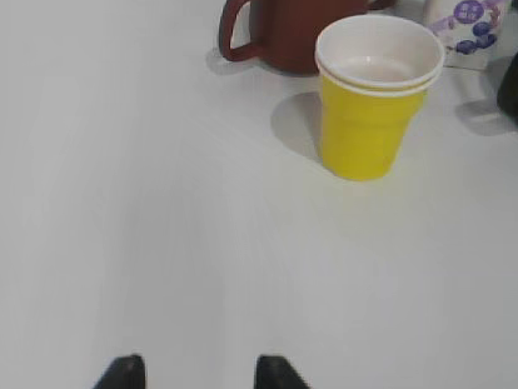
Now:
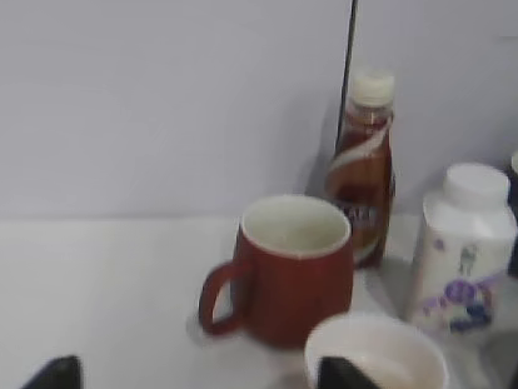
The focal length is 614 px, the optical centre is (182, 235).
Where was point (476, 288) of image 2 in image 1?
[484, 7]
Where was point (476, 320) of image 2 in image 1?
[480, 41]
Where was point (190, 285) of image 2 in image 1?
[210, 26]
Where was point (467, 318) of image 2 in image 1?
[472, 39]
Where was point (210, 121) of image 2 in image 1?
out of view
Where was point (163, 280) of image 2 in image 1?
[183, 22]
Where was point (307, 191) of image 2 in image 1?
out of view
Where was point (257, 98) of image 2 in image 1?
out of view
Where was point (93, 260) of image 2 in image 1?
[115, 6]
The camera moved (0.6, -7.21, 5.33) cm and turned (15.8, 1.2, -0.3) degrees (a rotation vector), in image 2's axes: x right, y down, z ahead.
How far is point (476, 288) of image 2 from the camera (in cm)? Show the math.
Match in image 1: (484, 7)
Lens distortion: small
With the camera's turn undone = (484, 7) rotated by (-15.8, -1.2, 0.3) degrees = (452, 189)
Disparity in y = 189 - 288 = -99 px
Pixels from centre = 189 - 235 = -46 px
Depth = (focal length × move down - pixels from centre × move ahead) / disparity = (614 × (-7.21) - (-46) × 5.33) / (-99) = (-4426.94 - (-245.18)) / (-99) = -4181.76 / (-99) = 42.2 cm
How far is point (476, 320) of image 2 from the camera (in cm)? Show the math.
Match in image 1: (480, 41)
Lens distortion: small
With the camera's turn undone = (480, 41) rotated by (-15.8, -1.2, 0.3) degrees = (452, 219)
Disparity in y = 219 - 320 = -101 px
Pixels from centre = 219 - 235 = -16 px
Depth = (focal length × move down - pixels from centre × move ahead) / disparity = (614 × (-7.21) - (-16) × 5.33) / (-101) = (-4426.94 - (-85.28)) / (-101) = -4341.66 / (-101) = 43.0 cm
